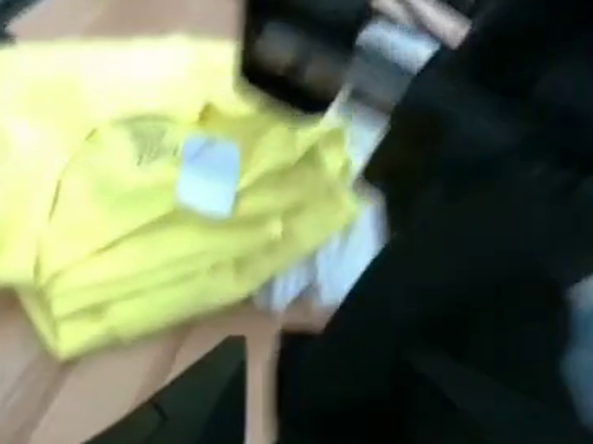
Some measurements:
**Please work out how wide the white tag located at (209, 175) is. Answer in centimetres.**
Approximately 3.3 cm.

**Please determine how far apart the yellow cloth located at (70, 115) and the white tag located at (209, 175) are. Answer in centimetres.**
Approximately 9.9 cm.

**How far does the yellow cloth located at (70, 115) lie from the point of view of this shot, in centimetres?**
Approximately 32.0 cm.

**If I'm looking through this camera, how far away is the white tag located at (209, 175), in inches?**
Approximately 11.8 in.

